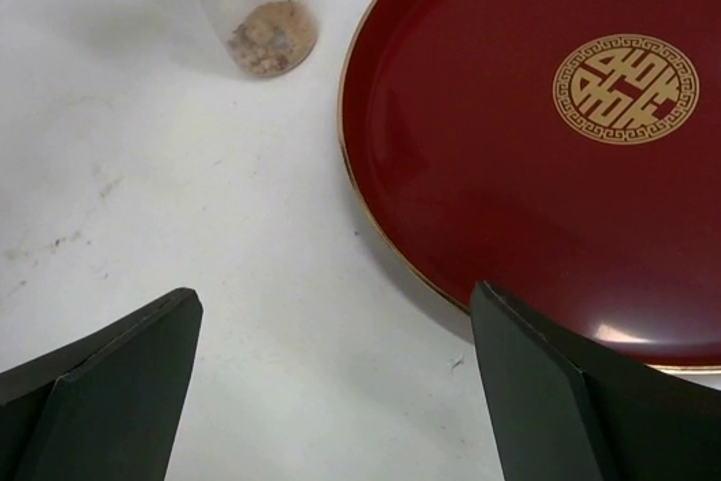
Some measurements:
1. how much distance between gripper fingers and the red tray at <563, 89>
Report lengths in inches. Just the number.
8.2
